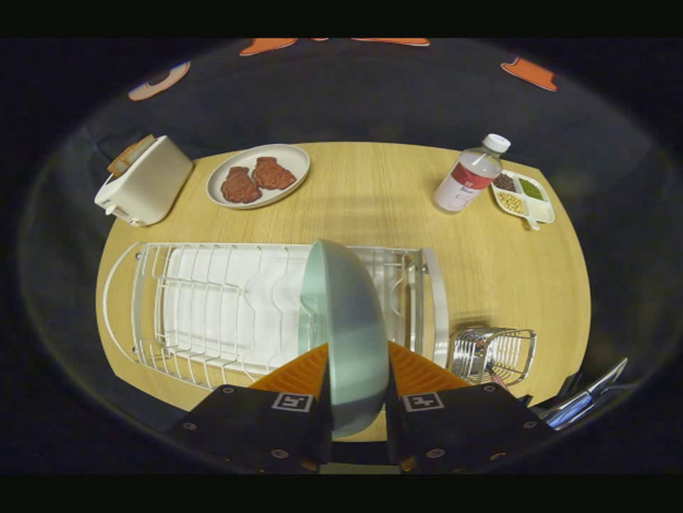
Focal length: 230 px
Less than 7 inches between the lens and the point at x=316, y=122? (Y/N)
N

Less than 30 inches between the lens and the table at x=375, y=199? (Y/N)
Y

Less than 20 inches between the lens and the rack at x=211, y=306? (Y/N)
Y

